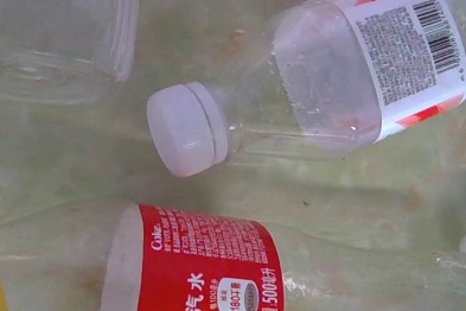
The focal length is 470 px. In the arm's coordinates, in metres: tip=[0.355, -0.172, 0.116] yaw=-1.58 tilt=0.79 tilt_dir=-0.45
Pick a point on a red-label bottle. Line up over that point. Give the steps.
Red-label bottle: pixel (196, 310)
Where the gripper would land: (175, 253)
Offset right in the picture: about 0.005 m
Offset up in the picture: about -0.015 m
Picture right, in the arm's axes = (cos(yaw), sin(yaw)) = (cos(-1.58), sin(-1.58)) = (-0.009, -1.000)
Picture up, in the arm's axes = (-sin(yaw), cos(yaw)) = (1.000, -0.009)
Move = offset right * picture right + offset up * picture up = 0.005 * (-0.009, -1.000) + (-0.015) * (1.000, -0.009) = (-0.015, -0.005) m
Target = tip + move = (0.355, -0.172) + (-0.015, -0.005) = (0.340, -0.177) m
Distance to move = sqrt((-0.015)^2 + (-0.005)^2) = 0.016 m
Lined up before the move (within 0.02 m)? 0.016 < 0.02, so yes
